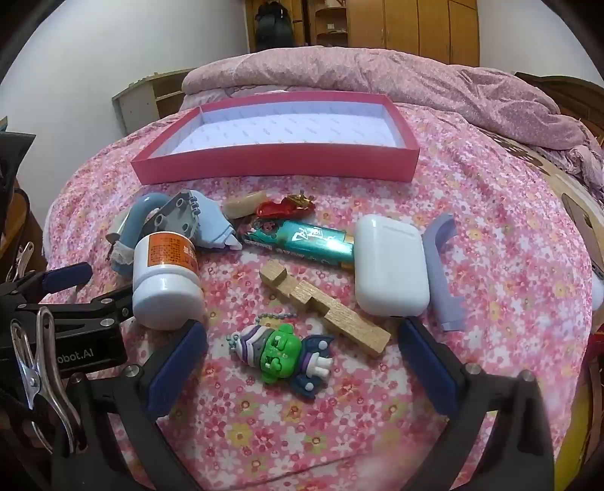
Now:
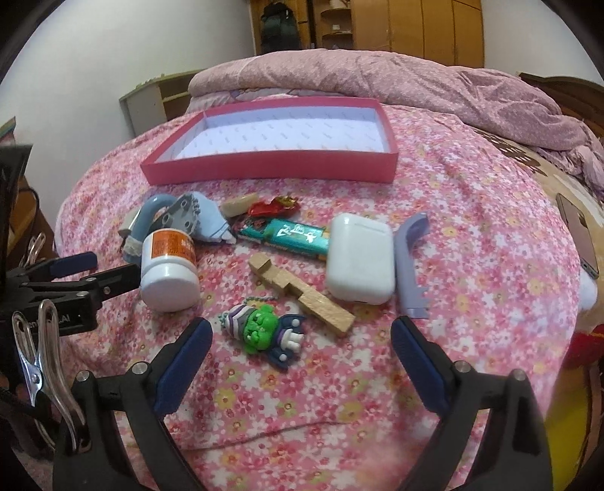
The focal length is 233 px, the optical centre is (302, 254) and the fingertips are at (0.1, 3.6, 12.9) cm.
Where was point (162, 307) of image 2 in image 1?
[158, 325]
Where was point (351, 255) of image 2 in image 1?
[382, 263]
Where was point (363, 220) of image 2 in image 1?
[391, 222]
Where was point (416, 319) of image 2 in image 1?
[453, 331]
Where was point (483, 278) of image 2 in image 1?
[511, 284]
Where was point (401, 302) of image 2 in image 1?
[437, 314]
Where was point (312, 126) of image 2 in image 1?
[317, 121]
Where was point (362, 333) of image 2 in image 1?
[396, 351]
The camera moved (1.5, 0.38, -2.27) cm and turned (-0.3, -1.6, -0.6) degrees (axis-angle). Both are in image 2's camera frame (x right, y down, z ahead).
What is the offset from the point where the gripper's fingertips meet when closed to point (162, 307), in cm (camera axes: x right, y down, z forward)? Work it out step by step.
In image 1: (158, 325)
Lens distortion: too large to triangulate
Depth: about 12.8 cm
Right of the camera: about -9.0 cm
Down from the camera: about 3.4 cm
Offset = (right, down, depth) - fingertips = (-9.0, 3.4, 12.8) - (0.1, 3.6, 12.9) = (-9.1, -0.2, -0.1) cm
Would the fingertips close on that exact spot? no
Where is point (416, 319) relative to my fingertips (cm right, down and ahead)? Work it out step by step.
In image 1: (453, 331)
Lens distortion: too large to triangulate
Depth: about 11.9 cm
Right of the camera: about 6.6 cm
Down from the camera: about 3.8 cm
Offset = (right, down, depth) - fingertips = (6.6, 3.8, 11.9) - (0.1, 3.6, 12.9) = (6.5, 0.2, -1.0) cm
Would the fingertips close on that exact spot? no
